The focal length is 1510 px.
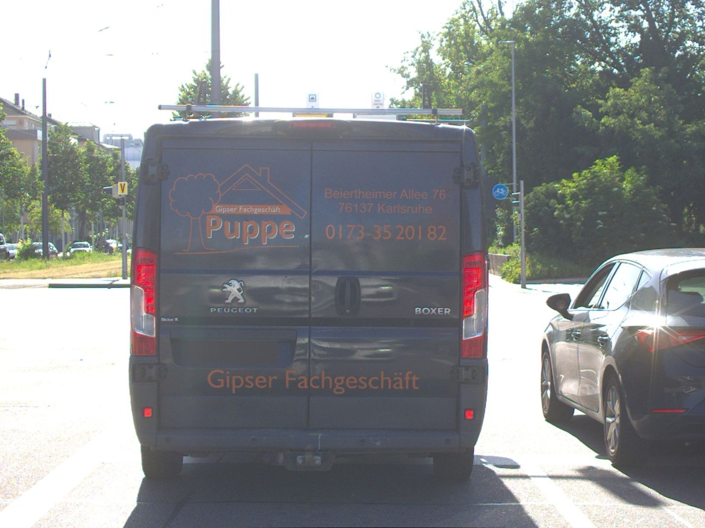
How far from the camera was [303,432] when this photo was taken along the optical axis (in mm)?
8239

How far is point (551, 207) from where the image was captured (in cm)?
5441

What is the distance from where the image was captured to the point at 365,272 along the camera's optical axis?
8258mm

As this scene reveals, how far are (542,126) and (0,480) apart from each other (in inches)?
2026

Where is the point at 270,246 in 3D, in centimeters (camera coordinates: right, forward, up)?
(-44, 823, 10)

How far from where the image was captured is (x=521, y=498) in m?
8.79

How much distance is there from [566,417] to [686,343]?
3126mm

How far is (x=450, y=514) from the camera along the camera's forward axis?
8272mm

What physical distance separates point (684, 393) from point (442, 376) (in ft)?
5.82

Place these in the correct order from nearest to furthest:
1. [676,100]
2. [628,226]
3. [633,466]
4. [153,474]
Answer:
[153,474]
[633,466]
[628,226]
[676,100]

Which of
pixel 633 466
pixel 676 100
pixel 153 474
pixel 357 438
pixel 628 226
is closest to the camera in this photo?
pixel 357 438

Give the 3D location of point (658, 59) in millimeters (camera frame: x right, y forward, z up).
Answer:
(12893, 63572, 8589)

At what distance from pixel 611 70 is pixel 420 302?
64.2 m

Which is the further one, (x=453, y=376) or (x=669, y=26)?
(x=669, y=26)

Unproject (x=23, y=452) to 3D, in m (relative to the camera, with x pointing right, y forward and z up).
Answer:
(-2.29, 10.52, -1.30)

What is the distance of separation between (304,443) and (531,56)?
5896 centimetres

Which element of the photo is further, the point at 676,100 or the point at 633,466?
the point at 676,100

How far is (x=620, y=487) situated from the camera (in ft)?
30.5

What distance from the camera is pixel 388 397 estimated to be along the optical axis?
27.1ft

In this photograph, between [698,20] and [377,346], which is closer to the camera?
[377,346]

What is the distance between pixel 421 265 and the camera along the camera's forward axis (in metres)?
8.23

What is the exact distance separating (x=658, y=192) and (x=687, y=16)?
1864cm

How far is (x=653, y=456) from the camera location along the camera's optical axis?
953 centimetres
